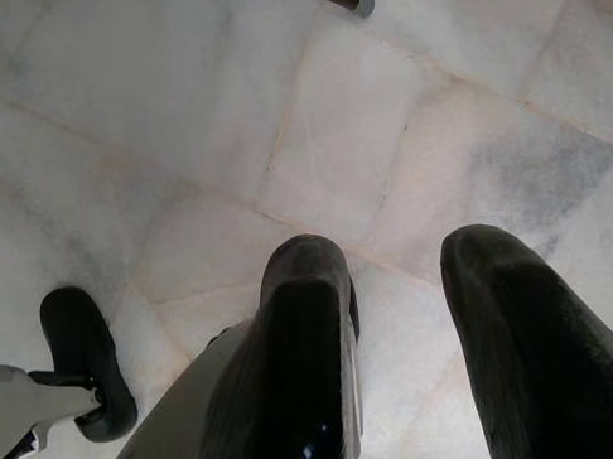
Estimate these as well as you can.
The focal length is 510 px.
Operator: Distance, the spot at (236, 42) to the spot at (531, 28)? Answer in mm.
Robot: I'd say 376 millimetres.
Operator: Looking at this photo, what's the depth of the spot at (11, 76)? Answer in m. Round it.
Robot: Its depth is about 0.67 metres.
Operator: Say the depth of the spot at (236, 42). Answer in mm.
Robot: Depth: 644 millimetres.
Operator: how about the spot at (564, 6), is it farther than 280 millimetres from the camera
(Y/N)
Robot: Y.
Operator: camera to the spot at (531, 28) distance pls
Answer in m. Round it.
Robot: About 0.62 metres from the camera.
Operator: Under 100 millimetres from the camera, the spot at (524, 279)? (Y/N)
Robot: Y.
